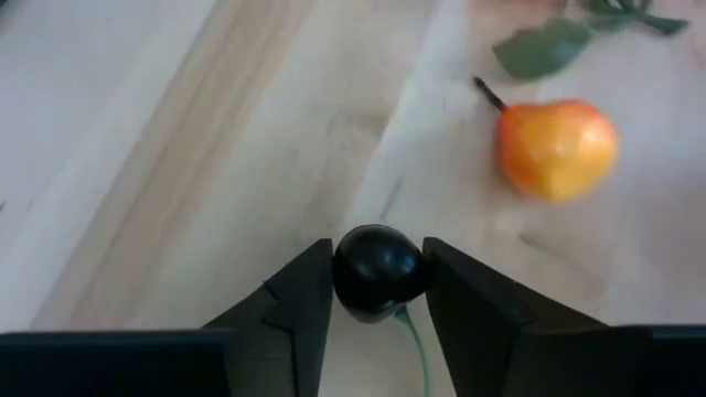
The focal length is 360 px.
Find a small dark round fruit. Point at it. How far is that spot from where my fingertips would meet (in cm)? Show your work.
Where the fingertips would meet: at (385, 258), depth ≈ 10.9 cm
Small dark round fruit: at (381, 268), depth ≈ 9.2 cm
Forward = object depth - fingertip depth = 9.2 - 10.9 = -1.7 cm
Right of the fingertips ≈ -0.3 cm
Down from the fingertips ≈ 0.0 cm
Distance = sqrt(forward^2 + right^2 + down^2) = sqrt((-1.7)^2 + (-0.3)^2 + 0.0^2) = 1.7 cm
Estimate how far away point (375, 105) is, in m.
0.126
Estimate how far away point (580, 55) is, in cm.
13.7
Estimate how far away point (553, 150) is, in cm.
10.0
